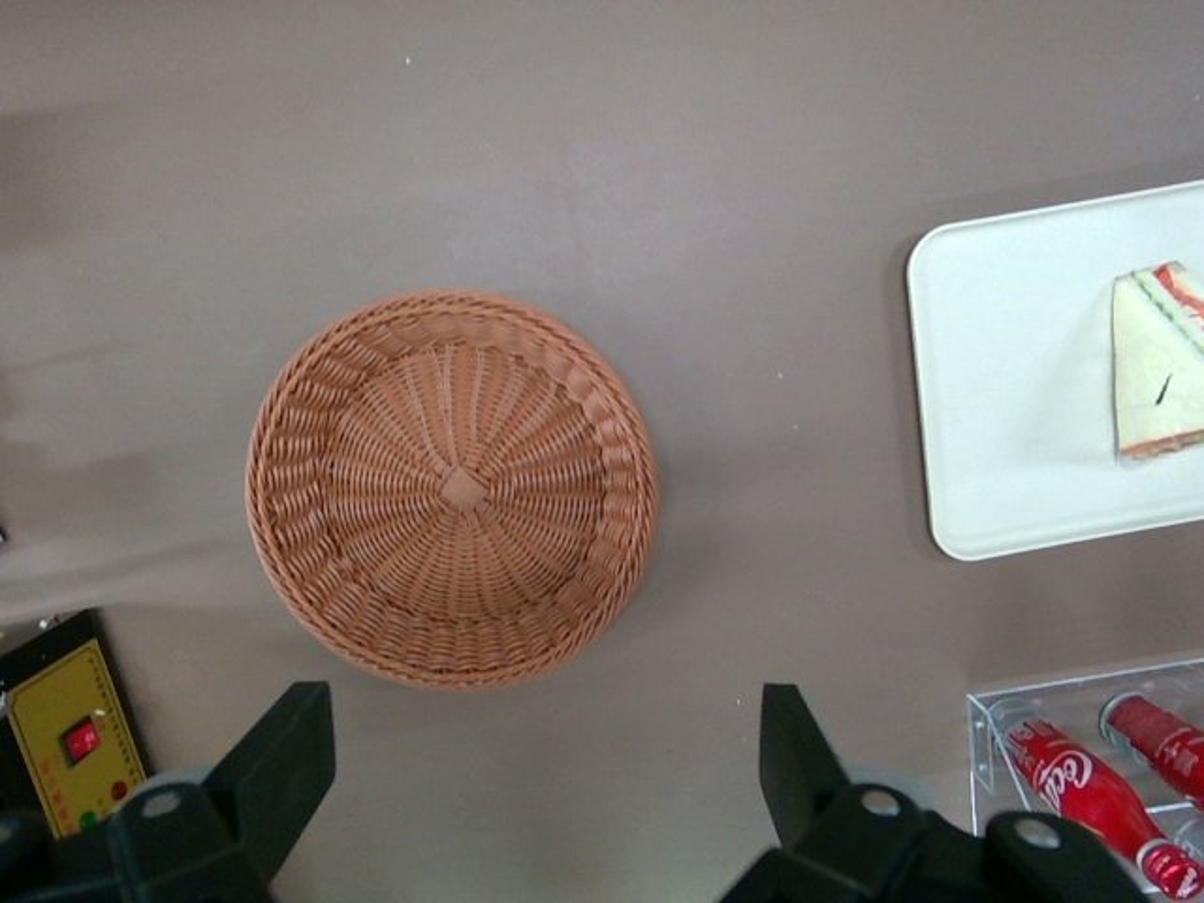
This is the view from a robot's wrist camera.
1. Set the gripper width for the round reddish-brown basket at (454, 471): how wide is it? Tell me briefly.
The width across the round reddish-brown basket at (454, 471) works out to 11.4 in.
